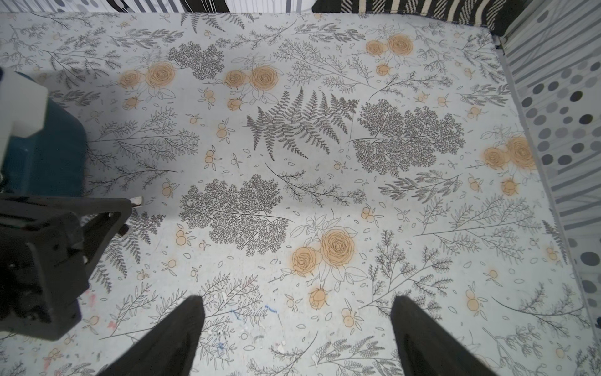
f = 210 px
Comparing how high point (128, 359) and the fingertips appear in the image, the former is lower.
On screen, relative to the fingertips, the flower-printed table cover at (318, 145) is higher.
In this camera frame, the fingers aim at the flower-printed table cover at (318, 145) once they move up.
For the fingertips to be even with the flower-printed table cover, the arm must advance 8.2 inches.
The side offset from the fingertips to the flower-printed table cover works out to 1.0 inches right.
